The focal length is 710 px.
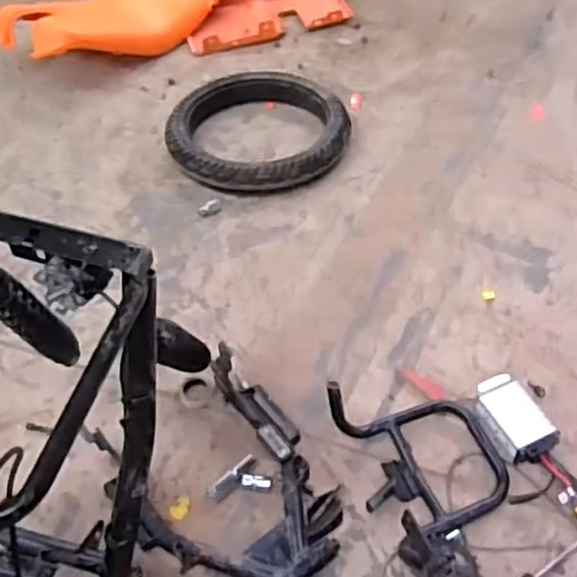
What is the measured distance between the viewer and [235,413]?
41.06 inches

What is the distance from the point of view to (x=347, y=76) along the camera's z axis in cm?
164.9

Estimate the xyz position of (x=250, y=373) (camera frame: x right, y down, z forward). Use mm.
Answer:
(-55, 129, 1088)

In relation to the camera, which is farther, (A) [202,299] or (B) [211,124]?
(B) [211,124]

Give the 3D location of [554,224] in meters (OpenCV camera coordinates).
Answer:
(0.486, -0.116, 1.266)

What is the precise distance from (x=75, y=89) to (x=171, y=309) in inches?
27.41

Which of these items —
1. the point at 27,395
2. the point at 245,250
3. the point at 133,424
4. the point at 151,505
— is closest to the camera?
the point at 133,424

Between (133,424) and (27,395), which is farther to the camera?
(27,395)

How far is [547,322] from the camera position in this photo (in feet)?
3.691

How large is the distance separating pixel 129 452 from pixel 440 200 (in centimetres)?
82.6

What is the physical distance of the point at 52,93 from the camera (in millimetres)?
1614

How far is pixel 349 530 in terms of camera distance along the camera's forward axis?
91.8cm

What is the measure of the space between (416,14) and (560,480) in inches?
51.26

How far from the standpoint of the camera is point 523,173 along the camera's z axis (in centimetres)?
137.3

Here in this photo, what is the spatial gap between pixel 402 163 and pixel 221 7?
70.2 cm

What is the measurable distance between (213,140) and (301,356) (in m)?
0.582

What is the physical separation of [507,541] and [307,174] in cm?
75.6

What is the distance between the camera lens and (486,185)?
4.440ft

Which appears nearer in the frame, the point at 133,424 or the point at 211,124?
the point at 133,424

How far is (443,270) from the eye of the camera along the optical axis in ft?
3.964

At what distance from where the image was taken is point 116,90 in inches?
63.68

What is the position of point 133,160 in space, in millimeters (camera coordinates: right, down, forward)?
(-309, -257, 1455)

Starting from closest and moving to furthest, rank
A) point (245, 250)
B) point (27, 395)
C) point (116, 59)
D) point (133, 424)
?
1. point (133, 424)
2. point (27, 395)
3. point (245, 250)
4. point (116, 59)
